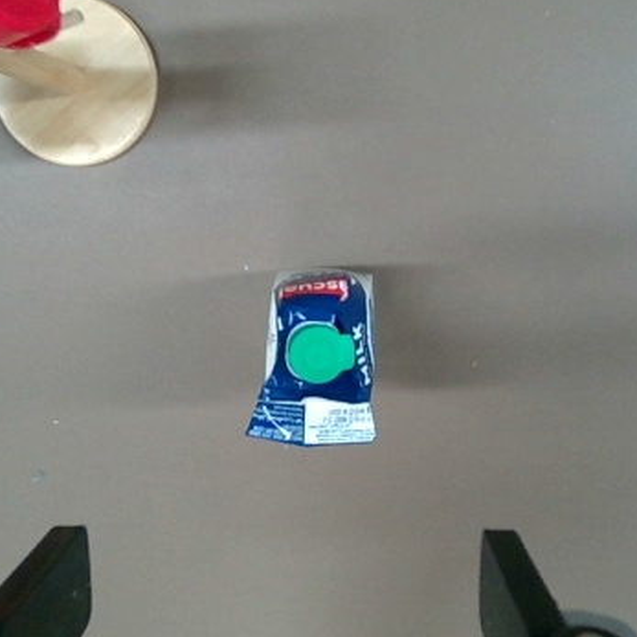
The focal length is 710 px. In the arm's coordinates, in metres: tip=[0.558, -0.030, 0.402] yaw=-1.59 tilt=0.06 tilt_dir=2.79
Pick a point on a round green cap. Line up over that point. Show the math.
Round green cap: pixel (320, 353)
Where the gripper would land: (317, 368)
Offset right in the picture ≈ 0.002 m
Offset up in the picture ≈ 0.008 m
Picture right, in the arm's axes = (cos(yaw), sin(yaw)) = (cos(-1.59), sin(-1.59)) = (-0.019, -1.000)
Picture up, in the arm's axes = (-sin(yaw), cos(yaw)) = (1.000, -0.019)
Move = offset right × picture right + offset up × picture up = 0.002 × (-0.019, -1.000) + 0.008 × (1.000, -0.019) = (0.008, -0.002) m
New position = tip + move = (0.558, -0.030) + (0.008, -0.002) = (0.566, -0.032) m
Distance to move = √(0.008² + (-0.002)²) = 0.008 m
Lined up before moving (within 0.02 m)? 0.008 < 0.02, so yes
